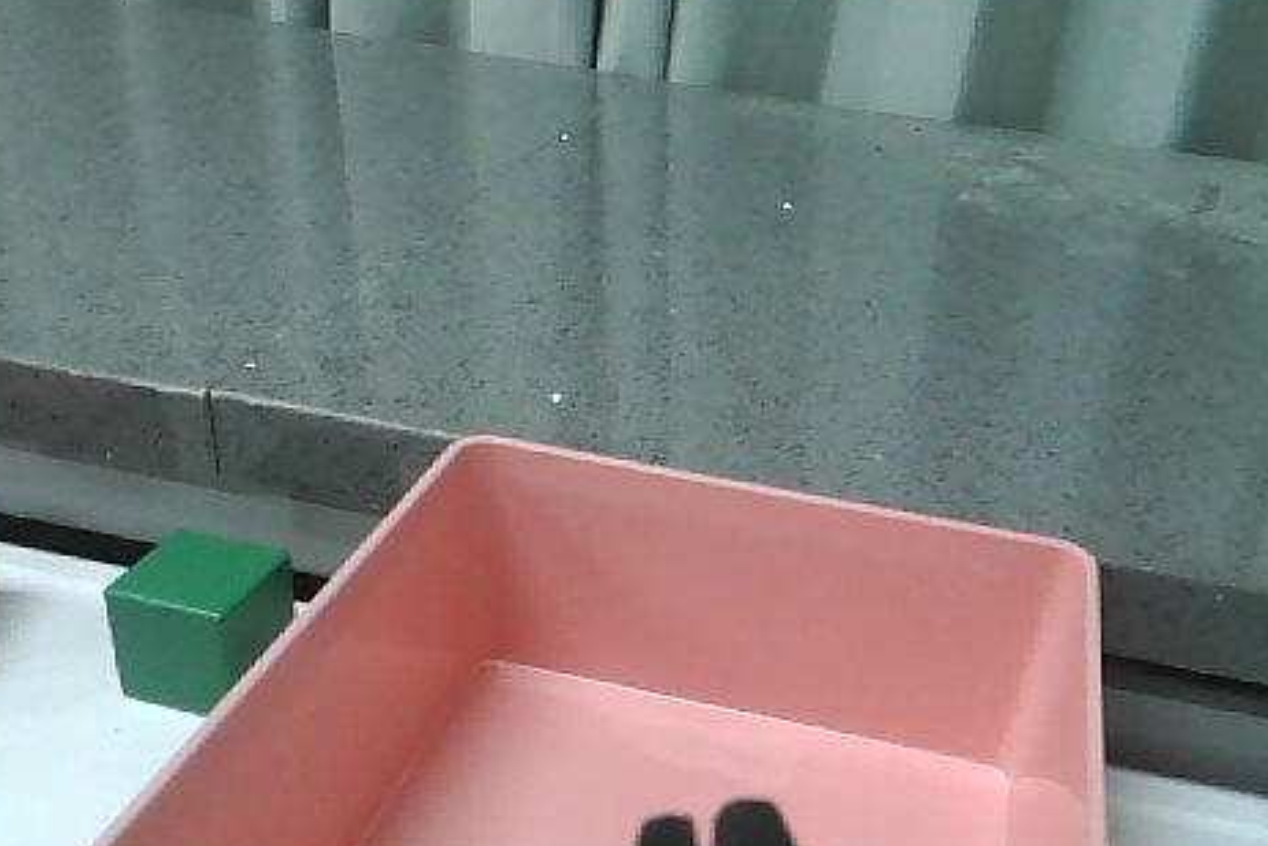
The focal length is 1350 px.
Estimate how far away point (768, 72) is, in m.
1.101
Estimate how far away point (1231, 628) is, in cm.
49.0
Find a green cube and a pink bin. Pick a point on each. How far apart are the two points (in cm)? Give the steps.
Green cube: at (195, 614), depth ~ 49.3 cm
Pink bin: at (573, 644), depth ~ 54.2 cm
Gap across the image ~ 13.3 cm
Depth gap = 54.2 - 49.3 = 4.9 cm
Total distance = sqrt(gap across the image**2 + depth gap**2) = sqrt(13.3**2 + 4.9**2) = 14.2 cm
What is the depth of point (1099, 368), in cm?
64.9
